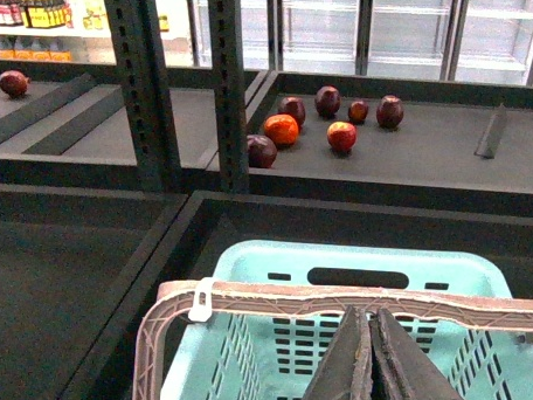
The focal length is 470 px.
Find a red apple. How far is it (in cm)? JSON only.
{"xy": [340, 133], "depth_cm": 120.0}
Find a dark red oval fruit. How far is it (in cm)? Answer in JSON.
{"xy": [327, 101], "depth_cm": 144.4}
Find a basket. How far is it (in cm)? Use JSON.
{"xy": [242, 370], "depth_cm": 46.5}
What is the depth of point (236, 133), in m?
0.782
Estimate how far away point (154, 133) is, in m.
0.781
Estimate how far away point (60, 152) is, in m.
1.187
